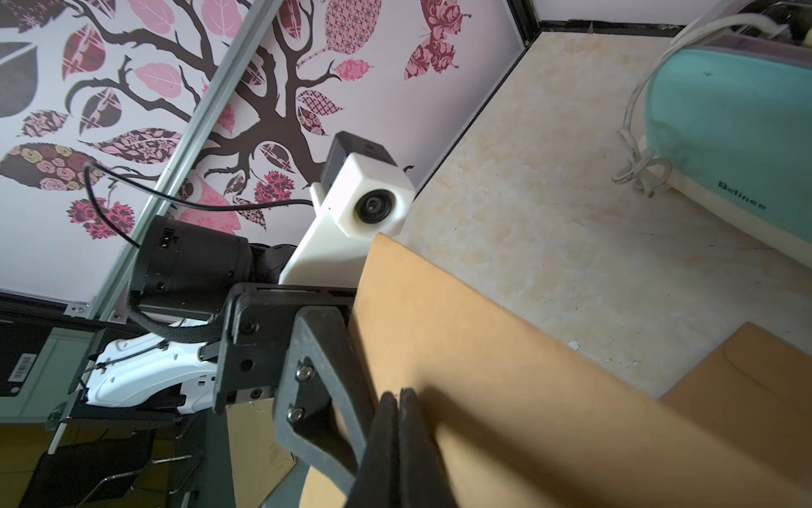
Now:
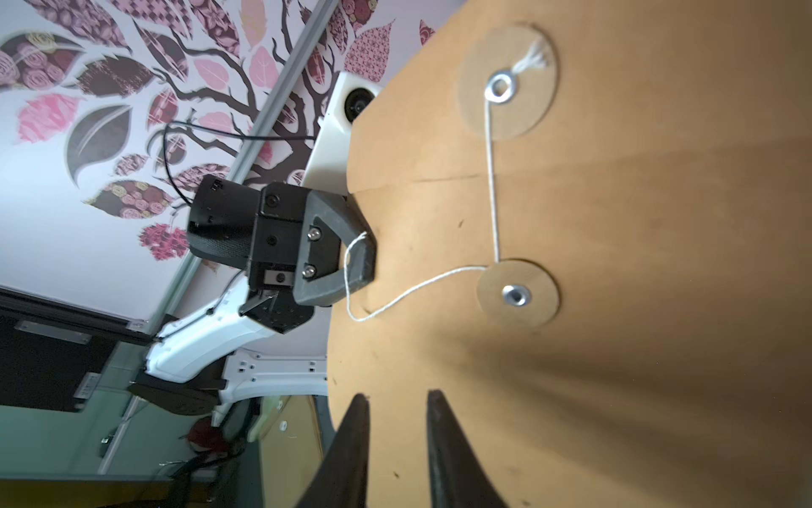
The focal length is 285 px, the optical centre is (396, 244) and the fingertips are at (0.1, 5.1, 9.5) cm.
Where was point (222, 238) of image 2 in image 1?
[176, 304]
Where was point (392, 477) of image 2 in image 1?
out of view
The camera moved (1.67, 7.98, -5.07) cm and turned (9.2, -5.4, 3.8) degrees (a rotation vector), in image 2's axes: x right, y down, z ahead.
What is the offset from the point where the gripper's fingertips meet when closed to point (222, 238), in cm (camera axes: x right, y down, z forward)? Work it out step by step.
In image 1: (176, 304)
Lens distortion: small
Without the rotation = (176, 304) rotated by (-9.2, 5.4, -3.8) degrees = (212, 362)
Disparity in y = 362 - 238 = 124 px
Pixels from centre = 362 - 244 = 118 px
Depth = (focal length * move down - pixels from centre * move ahead) / disparity = (285 * 7.98 - 118 * (-5.07)) / 124 = (2274.3 - (-598.26)) / 124 = 2872.56 / 124 = 23.2 cm
Right of the camera = (x - centre x) * depth / focal length = (222 - 396) * 23.2 / 285 = -14.2 cm
Down from the camera = (y - centre y) * depth / focal length = (238 - 244) * 23.2 / 285 = -0.5 cm
Offset = (right, down, depth) - fingertips = (-14.2, -0.5, 23.2) - (0.1, 5.1, 9.5) = (-14.3, -5.6, 13.7) cm
Is that point where the fingertips would close? no
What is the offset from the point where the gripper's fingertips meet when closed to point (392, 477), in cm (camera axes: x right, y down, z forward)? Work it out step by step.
In image 1: out of view, so can't triangulate
Depth: about 12.1 cm
Right of the camera: about -0.1 cm
Down from the camera: about 9.2 cm
Offset = (right, down, depth) - fingertips = (-0.1, 9.2, 12.1) - (0.1, 5.1, 9.5) = (-0.2, 4.1, 2.6) cm
Is that point where the fingertips would close? no
